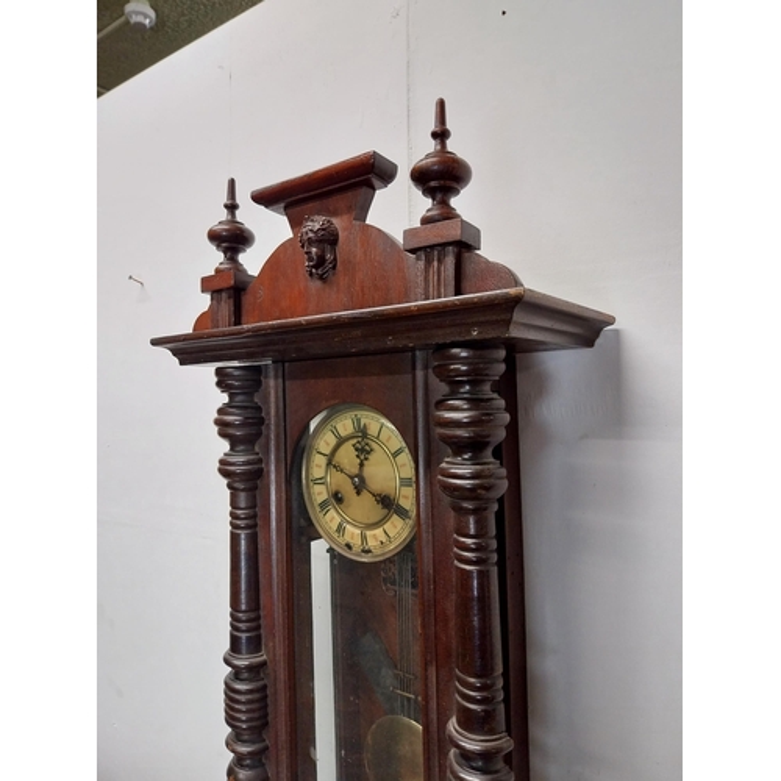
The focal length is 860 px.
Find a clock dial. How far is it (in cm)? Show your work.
Location: (360, 483)
Endpoints: (342, 405), (377, 559)
Size in pixels = √((377 - 342)² + (559 - 405)²) = 158 px
True size ≈ 17.3 cm
Depth = focal length × true size / size in pixels = 860 × 17.3 / 158 = 94.2 cm
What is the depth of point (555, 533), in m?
0.976
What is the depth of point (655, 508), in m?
0.923
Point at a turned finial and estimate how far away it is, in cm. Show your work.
Location: (441, 172)
Endpoints: (439, 221), (441, 99)
Size in pixels = √((441 - 439)² + (221 - 99)²) = 122 px
True size ≈ 11.5 cm
Depth = focal length × true size / size in pixels = 860 × 11.5 / 122 = 81.1 cm
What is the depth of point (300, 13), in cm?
124.0
